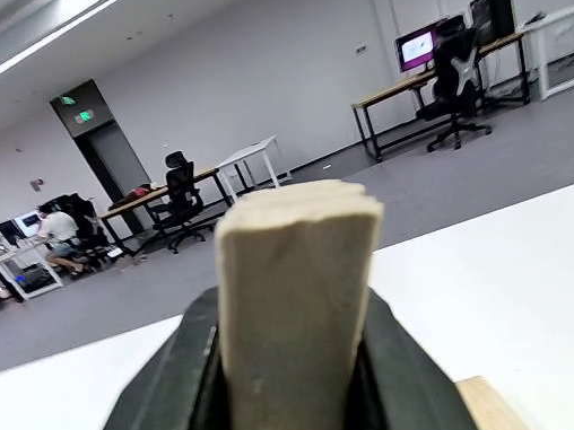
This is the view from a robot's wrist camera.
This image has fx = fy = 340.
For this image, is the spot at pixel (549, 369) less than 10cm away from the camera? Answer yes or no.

no

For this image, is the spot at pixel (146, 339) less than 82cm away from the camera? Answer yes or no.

yes

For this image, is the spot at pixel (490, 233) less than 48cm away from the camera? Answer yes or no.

yes

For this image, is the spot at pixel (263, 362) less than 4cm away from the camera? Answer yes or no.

no

